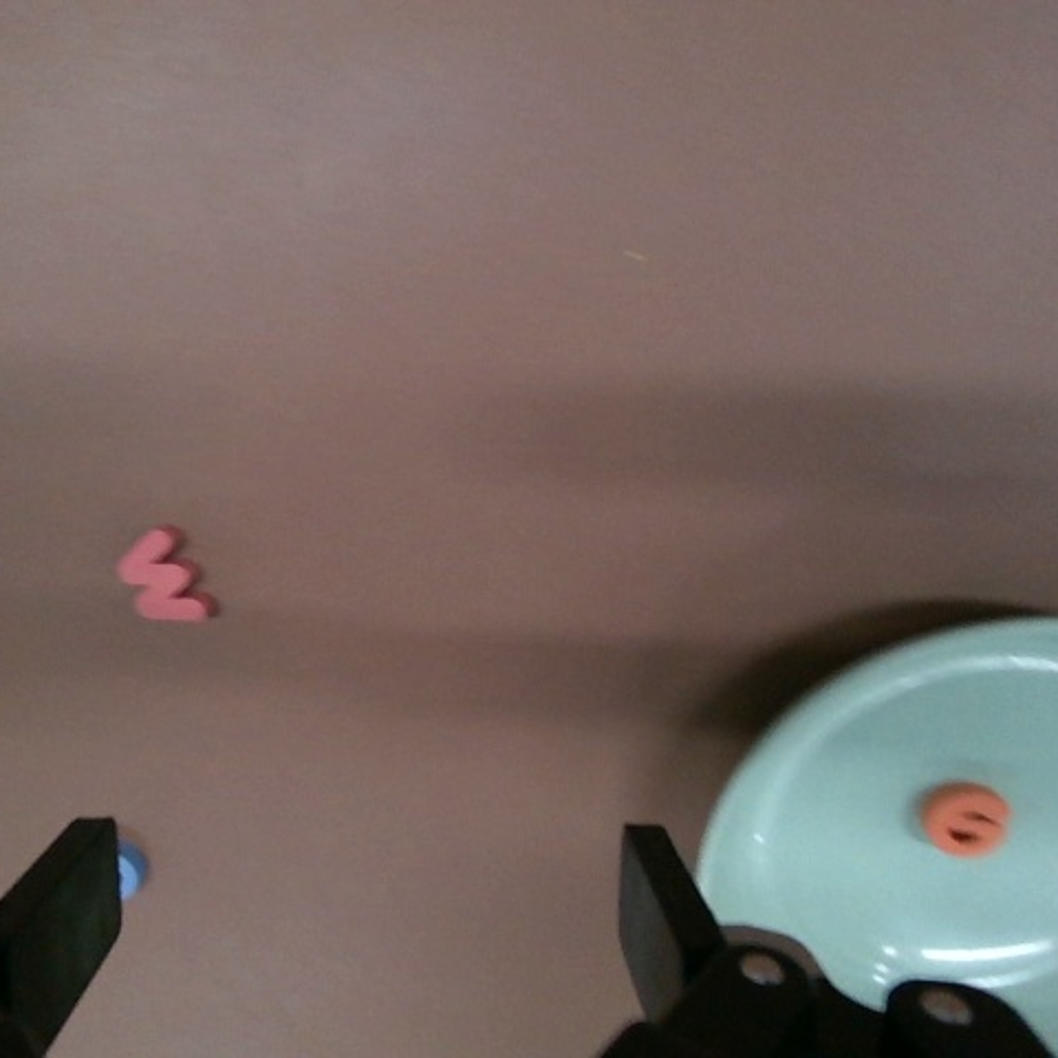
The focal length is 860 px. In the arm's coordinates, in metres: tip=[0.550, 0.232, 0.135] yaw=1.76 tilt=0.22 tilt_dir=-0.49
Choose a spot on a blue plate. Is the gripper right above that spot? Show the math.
Blue plate: at (821, 858)
Going straight down, the gripper lands at: (455, 589)
Gap right in the image ≈ 0.133 m
Gap up in the image ≈ -0.095 m
Image right, in the arm's axes = (cos(yaw), sin(yaw)) = (cos(1.76), sin(1.76)) = (-0.188, 0.982)
Image up, in the arm's axes = (-sin(yaw), cos(yaw)) = (-0.982, -0.188)
Move = gap right × image right + gap up × image up = 0.133 × (-0.188, 0.982) + (-0.095) × (-0.982, -0.188) = (0.068, 0.148) m
New position = tip + move = (0.550, 0.232) + (0.068, 0.148) = (0.618, 0.380) m
Distance to move = √(0.068² + 0.148²) = 0.163 m
Lined up (within 0.02 m)? 0.163 ≥ 0.02, so no
